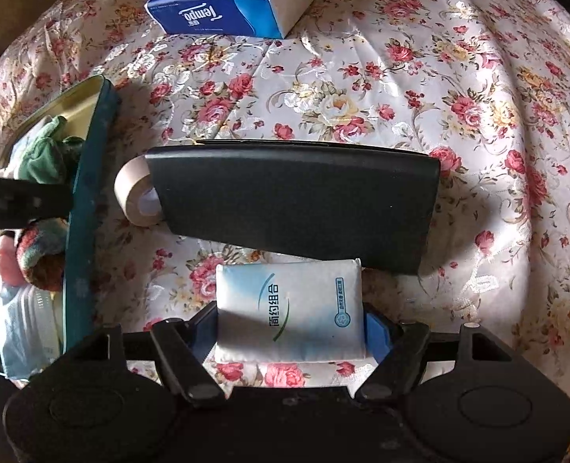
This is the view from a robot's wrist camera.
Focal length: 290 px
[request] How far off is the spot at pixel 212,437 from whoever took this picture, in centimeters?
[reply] about 4.3 cm
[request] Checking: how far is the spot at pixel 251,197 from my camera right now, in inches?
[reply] about 6.0 in
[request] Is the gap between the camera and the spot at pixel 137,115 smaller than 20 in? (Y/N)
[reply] Y
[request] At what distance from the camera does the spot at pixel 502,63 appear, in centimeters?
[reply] about 15.7 cm
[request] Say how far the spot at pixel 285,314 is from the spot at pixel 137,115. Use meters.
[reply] about 0.241 m
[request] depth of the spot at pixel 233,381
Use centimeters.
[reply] about 15.1 cm
